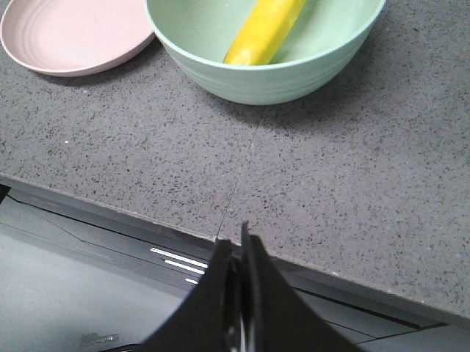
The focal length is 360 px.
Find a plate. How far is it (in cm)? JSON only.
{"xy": [66, 38], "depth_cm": 42.3}
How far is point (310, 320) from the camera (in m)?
0.070
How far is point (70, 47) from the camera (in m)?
0.416
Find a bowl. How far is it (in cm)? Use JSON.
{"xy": [196, 31], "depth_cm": 36.2}
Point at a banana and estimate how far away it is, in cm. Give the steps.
Pixel: (269, 22)
Edge pixels: (246, 20), (282, 41)
Apparent size = √((282 − 246)² + (41 − 20)²) = 42 px
Physical size ≈ 3.8 cm
Depth = focal length × physical size ÷ apparent size = 360 × 3.8 ÷ 42 = 32.6 cm
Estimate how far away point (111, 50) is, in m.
0.405
